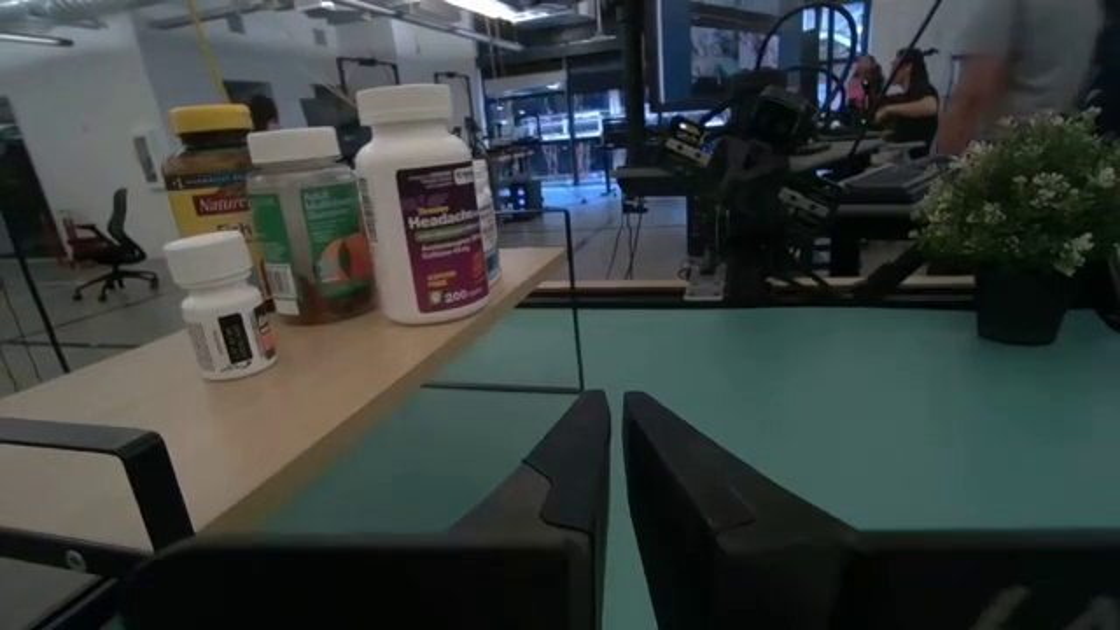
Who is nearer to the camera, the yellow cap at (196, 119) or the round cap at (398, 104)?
round cap
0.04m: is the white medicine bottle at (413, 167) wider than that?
yes
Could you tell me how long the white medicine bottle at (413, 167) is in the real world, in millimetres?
125
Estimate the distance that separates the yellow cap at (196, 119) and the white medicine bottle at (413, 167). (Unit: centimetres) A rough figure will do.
17
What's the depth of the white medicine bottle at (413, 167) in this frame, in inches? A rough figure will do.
12
